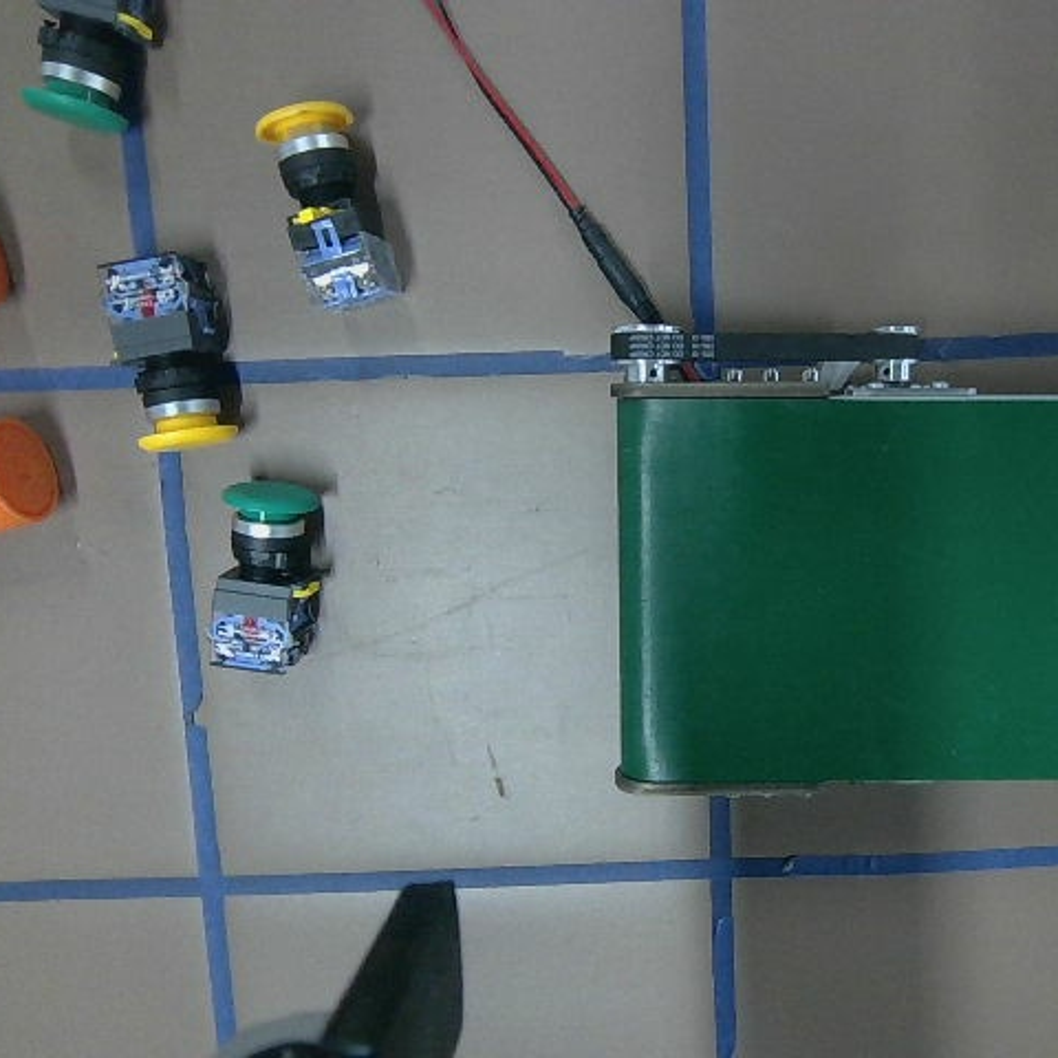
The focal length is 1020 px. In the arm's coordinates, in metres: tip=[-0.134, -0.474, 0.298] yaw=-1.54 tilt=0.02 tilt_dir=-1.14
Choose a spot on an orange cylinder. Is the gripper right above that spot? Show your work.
Orange cylinder: at (12, 468)
Spot straight below the gripper: (708, 619)
Error right in the image: about -0.288 m
Error up in the image: about 0.063 m
Image right, in the arm's axes = (cos(yaw), sin(yaw)) = (cos(-1.54), sin(-1.54)) = (0.031, -1.000)
Image up, in the arm's axes = (-sin(yaw), cos(yaw)) = (1.000, 0.031)
Move = error right * image right + error up * image up = -0.288 * (0.031, -1.000) + 0.063 * (1.000, 0.031) = (0.054, 0.290) m
Target = tip + move = (-0.134, -0.474) + (0.054, 0.290) = (-0.080, -0.184) m
Distance to move = sqrt(0.054^2 + 0.290^2) = 0.295 m
Lined up (within 0.02 m)? 0.295 >= 0.02, so no
